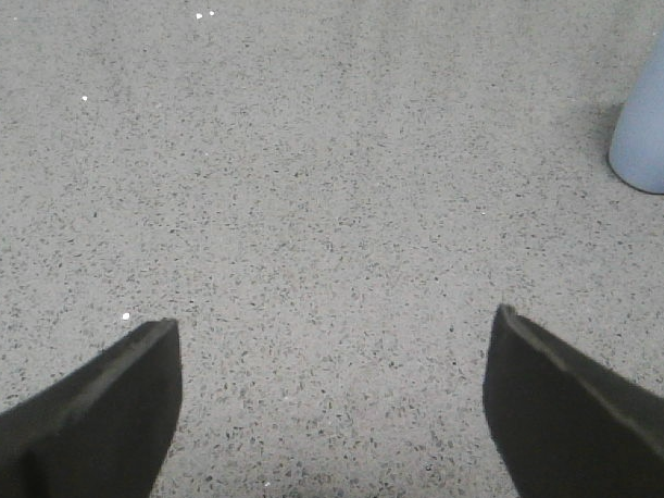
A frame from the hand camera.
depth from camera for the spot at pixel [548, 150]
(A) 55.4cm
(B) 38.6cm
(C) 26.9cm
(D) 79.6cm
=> (B)
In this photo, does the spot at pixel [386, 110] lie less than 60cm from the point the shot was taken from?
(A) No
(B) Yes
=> (B)
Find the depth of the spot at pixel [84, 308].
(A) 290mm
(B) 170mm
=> (A)
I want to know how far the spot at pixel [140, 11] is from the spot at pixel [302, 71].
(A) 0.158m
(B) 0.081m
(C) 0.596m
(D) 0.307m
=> (A)
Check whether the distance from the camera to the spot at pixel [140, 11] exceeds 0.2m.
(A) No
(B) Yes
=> (B)
